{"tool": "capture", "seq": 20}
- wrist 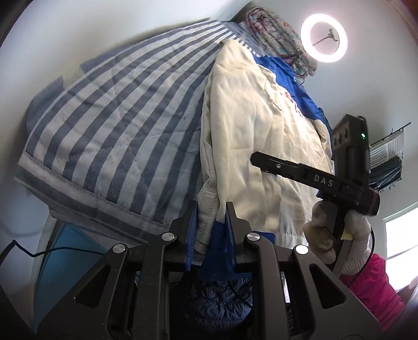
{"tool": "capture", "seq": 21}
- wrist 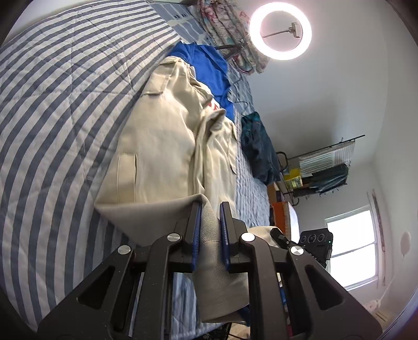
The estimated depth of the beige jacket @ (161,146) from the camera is 22.3 cm.
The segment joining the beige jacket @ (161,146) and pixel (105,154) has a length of 8.3 cm.
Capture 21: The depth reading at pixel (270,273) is 5.1 cm.
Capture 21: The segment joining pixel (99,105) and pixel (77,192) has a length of 11.8 cm.
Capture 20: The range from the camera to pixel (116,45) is 16.1 cm.
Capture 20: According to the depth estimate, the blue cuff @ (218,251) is 10.7 cm from the camera.
